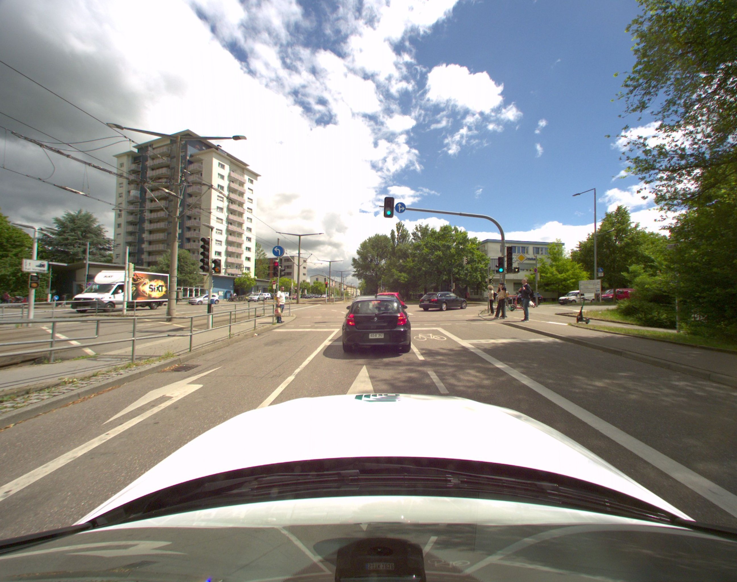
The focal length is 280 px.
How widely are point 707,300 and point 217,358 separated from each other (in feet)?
40.9

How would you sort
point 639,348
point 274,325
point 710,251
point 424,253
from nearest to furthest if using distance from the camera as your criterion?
point 639,348, point 710,251, point 274,325, point 424,253

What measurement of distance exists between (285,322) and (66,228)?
249ft

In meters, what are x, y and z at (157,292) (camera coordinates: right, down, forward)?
(-18.98, 0.25, 24.24)

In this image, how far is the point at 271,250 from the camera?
14.5 m

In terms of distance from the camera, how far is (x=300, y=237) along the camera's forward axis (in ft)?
126

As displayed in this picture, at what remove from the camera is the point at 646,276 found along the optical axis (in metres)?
17.2

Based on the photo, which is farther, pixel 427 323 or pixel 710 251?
pixel 427 323

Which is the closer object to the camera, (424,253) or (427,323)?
(427,323)

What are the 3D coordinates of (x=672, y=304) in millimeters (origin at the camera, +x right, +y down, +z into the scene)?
(8738, 429, 8055)

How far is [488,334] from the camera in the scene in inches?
368

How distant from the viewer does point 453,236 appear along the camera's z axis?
42824mm

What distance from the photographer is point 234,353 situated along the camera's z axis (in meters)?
6.90

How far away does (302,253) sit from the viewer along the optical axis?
38388 mm

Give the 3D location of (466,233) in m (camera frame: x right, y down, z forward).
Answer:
(14.91, -8.89, 44.27)

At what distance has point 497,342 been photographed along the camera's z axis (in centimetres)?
789

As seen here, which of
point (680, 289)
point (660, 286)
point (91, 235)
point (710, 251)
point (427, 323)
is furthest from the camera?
point (91, 235)

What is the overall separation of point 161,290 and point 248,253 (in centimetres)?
5562

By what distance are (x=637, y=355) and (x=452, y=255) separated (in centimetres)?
3551

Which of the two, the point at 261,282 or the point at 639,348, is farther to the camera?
the point at 261,282

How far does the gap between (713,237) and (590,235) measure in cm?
2160

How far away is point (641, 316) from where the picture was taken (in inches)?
659

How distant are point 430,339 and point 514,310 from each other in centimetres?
1203
